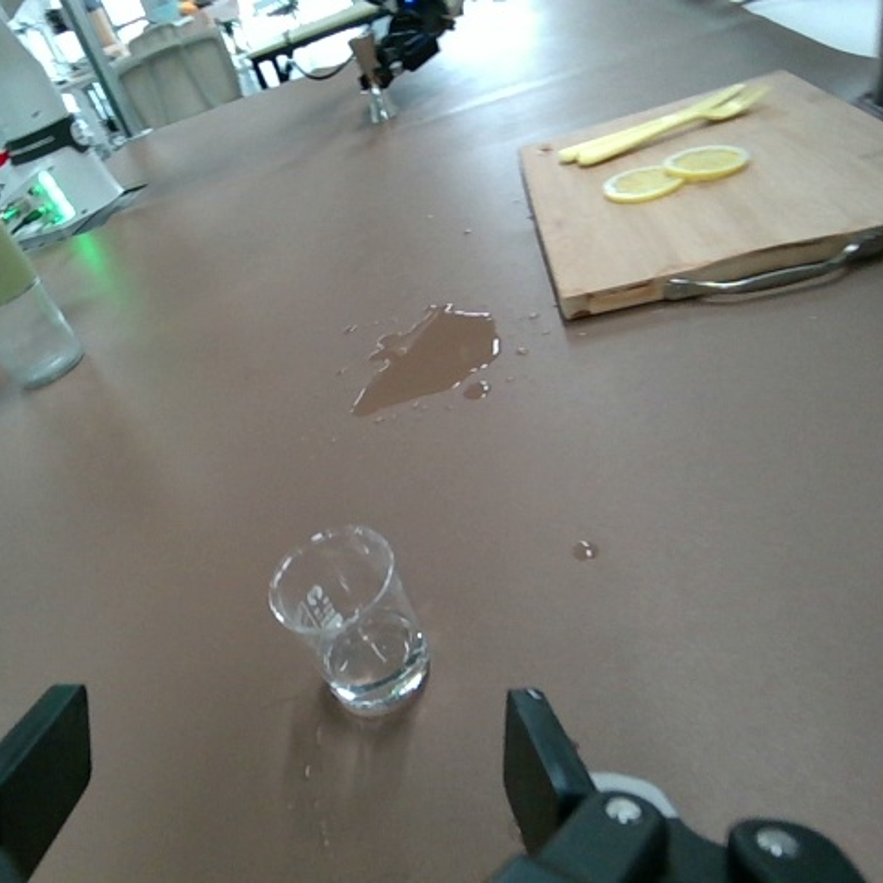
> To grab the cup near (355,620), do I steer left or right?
Right
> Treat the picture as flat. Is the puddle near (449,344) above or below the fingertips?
Above
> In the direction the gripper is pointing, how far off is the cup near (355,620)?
8.6 cm
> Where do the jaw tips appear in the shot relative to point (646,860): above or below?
Above
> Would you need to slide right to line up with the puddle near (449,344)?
Yes
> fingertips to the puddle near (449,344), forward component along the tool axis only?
32.8 cm
